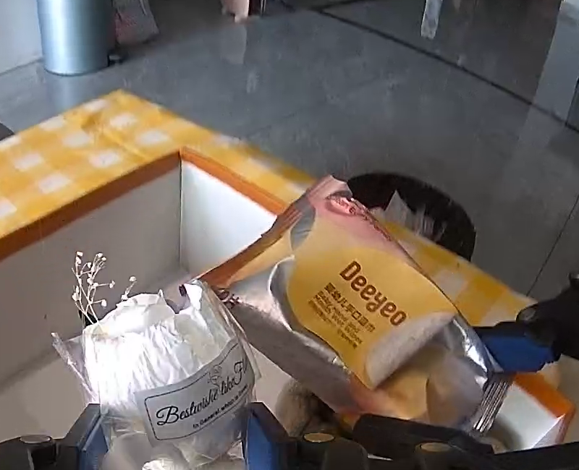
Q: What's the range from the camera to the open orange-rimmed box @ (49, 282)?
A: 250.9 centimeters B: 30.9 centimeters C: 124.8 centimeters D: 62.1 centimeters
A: B
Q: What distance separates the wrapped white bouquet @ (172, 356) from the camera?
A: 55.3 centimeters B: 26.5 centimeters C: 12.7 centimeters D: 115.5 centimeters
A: C
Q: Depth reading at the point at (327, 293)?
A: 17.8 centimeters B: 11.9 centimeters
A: A
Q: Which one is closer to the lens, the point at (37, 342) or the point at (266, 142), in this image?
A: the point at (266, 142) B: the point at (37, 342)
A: B
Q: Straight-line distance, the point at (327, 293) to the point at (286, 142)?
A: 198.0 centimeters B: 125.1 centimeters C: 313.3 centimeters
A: B
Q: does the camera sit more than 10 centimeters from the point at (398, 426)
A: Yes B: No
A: A
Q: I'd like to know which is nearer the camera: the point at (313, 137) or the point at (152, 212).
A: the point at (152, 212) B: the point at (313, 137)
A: A
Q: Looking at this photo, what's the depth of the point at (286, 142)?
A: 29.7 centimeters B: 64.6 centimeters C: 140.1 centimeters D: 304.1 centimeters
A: C
